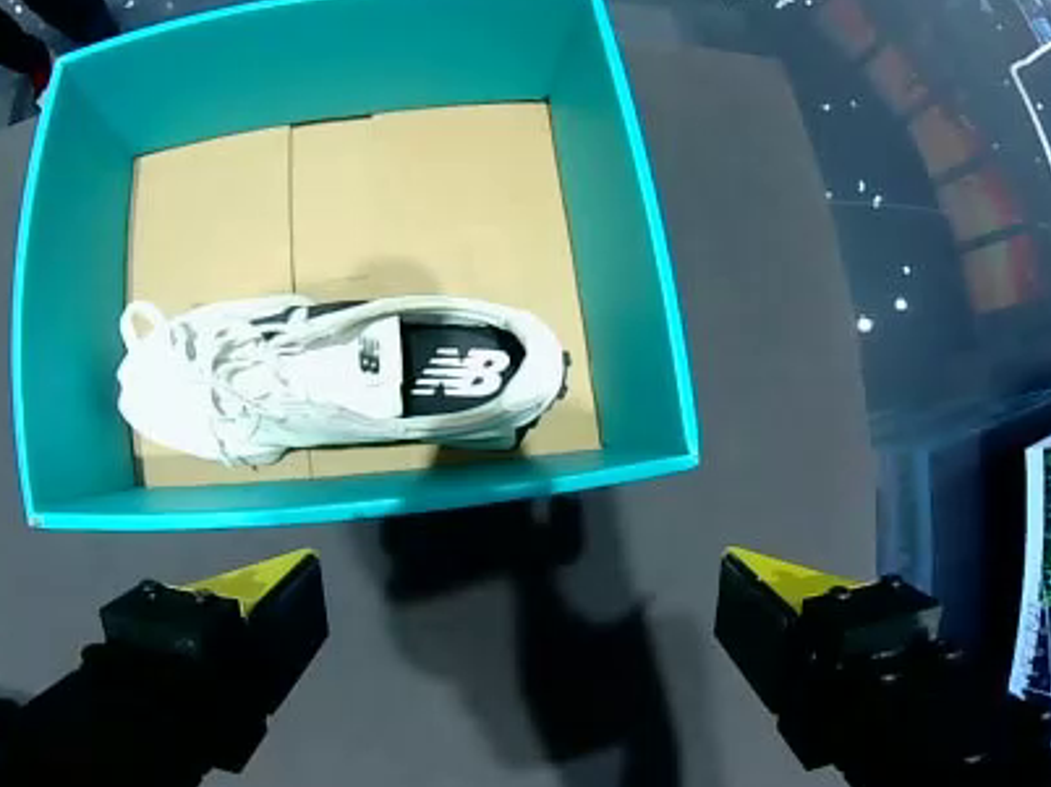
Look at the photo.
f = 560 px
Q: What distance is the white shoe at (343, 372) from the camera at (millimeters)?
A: 282 millimeters
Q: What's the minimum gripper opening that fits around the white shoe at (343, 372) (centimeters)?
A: 7.9 centimeters
